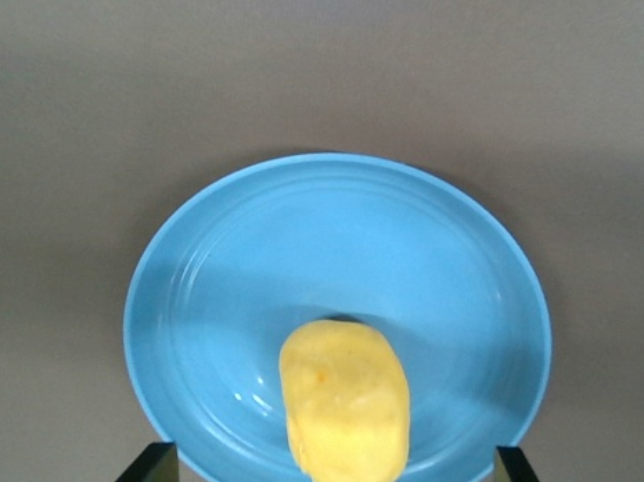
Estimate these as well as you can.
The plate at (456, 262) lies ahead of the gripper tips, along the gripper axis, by 8.7 centimetres.
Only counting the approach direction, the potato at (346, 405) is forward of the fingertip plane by 6.9 centimetres.
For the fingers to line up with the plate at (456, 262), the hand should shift 4.8 centimetres right.
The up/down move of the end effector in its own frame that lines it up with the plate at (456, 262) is 5.0 centimetres up.
